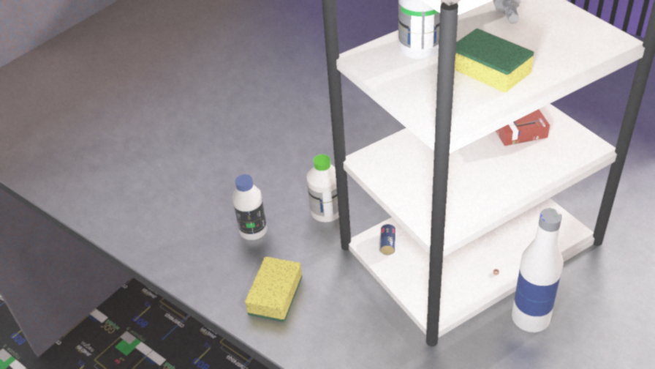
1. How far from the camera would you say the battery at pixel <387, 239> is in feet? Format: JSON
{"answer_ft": 4.2}
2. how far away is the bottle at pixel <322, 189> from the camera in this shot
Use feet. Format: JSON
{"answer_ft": 4.3}
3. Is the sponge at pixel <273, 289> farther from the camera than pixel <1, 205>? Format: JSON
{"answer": false}
